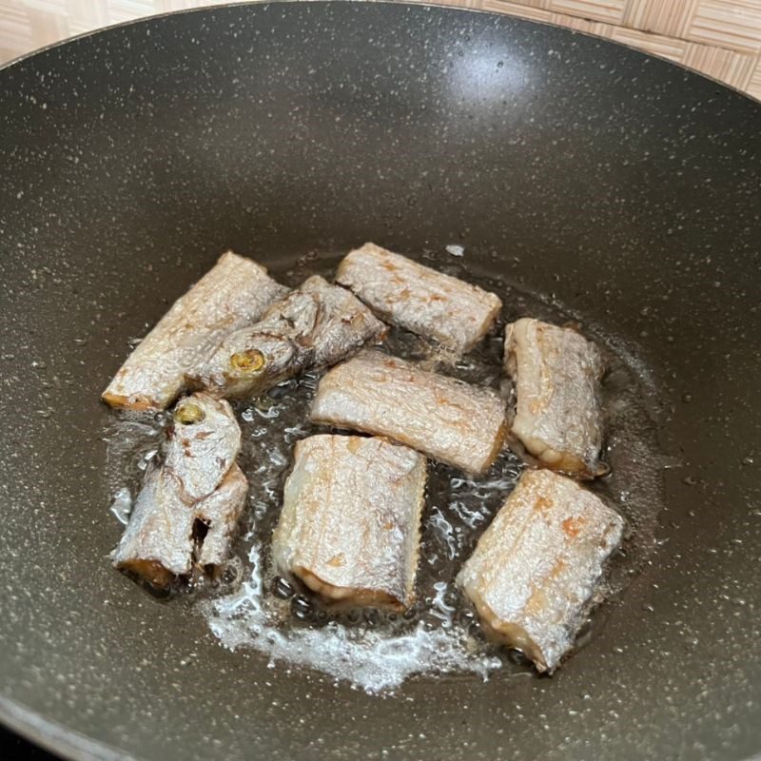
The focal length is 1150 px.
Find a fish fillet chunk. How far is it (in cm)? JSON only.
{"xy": [541, 565], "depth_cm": 35.8}
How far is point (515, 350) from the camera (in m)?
0.418
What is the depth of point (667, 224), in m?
0.438
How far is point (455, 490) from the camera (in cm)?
39.4
